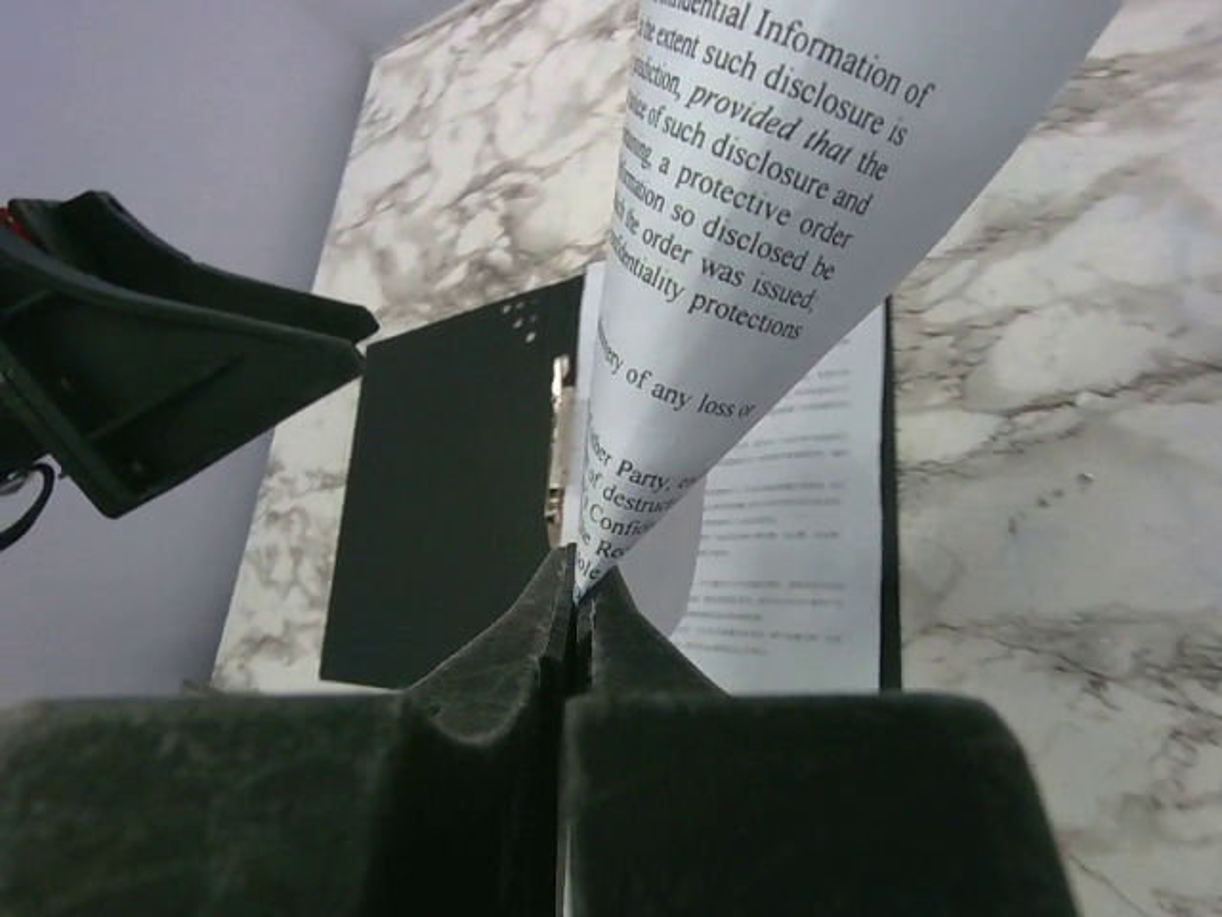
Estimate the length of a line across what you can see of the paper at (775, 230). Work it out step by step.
Actual span ≈ 4.3 cm
Opposite edges: (629, 93), (865, 313)
Span in pixels = √((865 − 629)² + (313 − 93)²) = 323 px
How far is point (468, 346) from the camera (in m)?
0.614
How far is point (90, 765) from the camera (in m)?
0.032
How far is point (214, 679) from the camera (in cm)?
75.3
